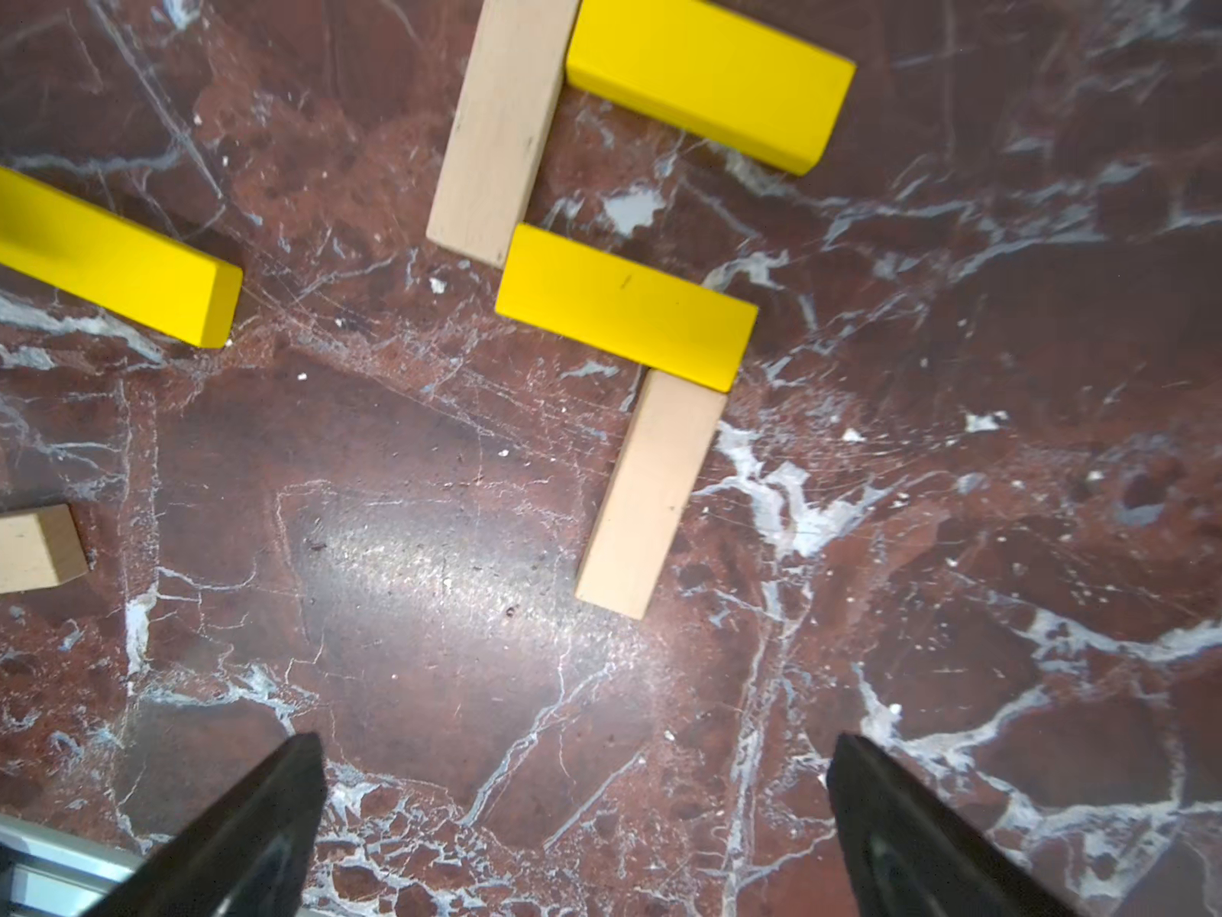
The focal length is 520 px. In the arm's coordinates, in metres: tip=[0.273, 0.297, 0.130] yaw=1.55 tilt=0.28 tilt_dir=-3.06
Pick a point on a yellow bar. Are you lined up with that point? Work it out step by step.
Yellow bar: at (577, 291)
Spot straight below the gripper: (588, 545)
Gap right in the image ≈ -0.005 m
Gap up in the image ≈ 0.088 m
Image right, in the arm's axes = (cos(yaw), sin(yaw)) = (cos(1.55), sin(1.55)) = (0.021, 1.000)
Image up, in the arm's axes = (-sin(yaw), cos(yaw)) = (-1.000, 0.021)
Move = gap right × image right + gap up × image up = -0.005 × (0.021, 1.000) + 0.088 × (-1.000, 0.021) = (-0.088, -0.003) m
Goal = tip + move = (0.273, 0.297) + (-0.088, -0.003) = (0.185, 0.294) m
Distance to move = √((-0.088)² + (-0.003)²) = 0.088 m
Lined up (within 0.02 m)? 0.088 ≥ 0.02, so no
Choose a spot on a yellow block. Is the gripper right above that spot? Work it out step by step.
Yellow block: at (53, 237)
Spot straight below the gripper: (588, 545)
Gap right in the image ≈ -0.191 m
Gap up in the image ≈ 0.105 m
Image right, in the arm's axes = (cos(yaw), sin(yaw)) = (cos(1.55), sin(1.55)) = (0.021, 1.000)
Image up, in the arm's axes = (-sin(yaw), cos(yaw)) = (-1.000, 0.021)
Move = gap right × image right + gap up × image up = -0.191 × (0.021, 1.000) + 0.105 × (-1.000, 0.021) = (-0.109, -0.189) m
Goal = tip + move = (0.273, 0.297) + (-0.109, -0.189) = (0.164, 0.108) m
Distance to move = √((-0.109)² + (-0.189)²) = 0.218 m
Lined up (within 0.02 m)? 0.218 ≥ 0.02, so no
